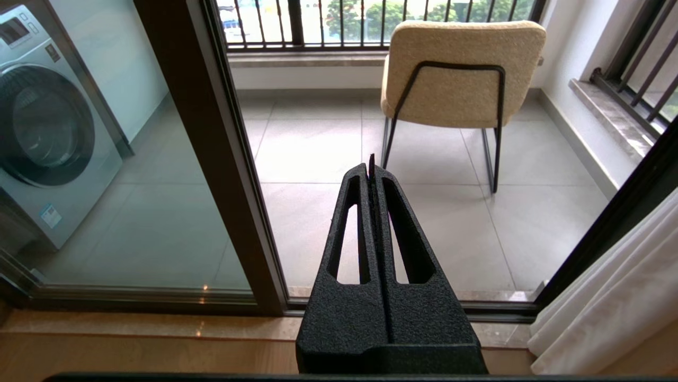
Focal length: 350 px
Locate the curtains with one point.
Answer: <609, 302>
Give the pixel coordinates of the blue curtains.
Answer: Not visible.
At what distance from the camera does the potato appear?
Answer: No potato in this image.
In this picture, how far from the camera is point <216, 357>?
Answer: 117.0 centimeters.
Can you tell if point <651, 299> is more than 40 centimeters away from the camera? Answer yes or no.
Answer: Yes.
